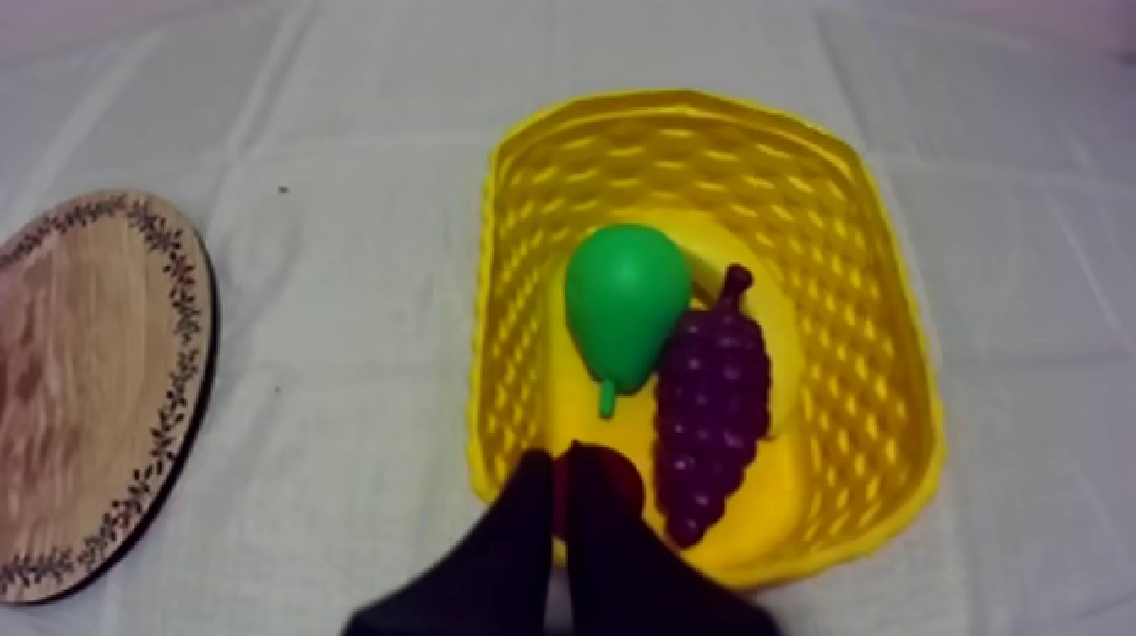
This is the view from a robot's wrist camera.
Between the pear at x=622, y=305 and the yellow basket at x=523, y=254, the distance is 54 mm.
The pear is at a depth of 306 mm.
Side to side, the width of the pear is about 55 mm.
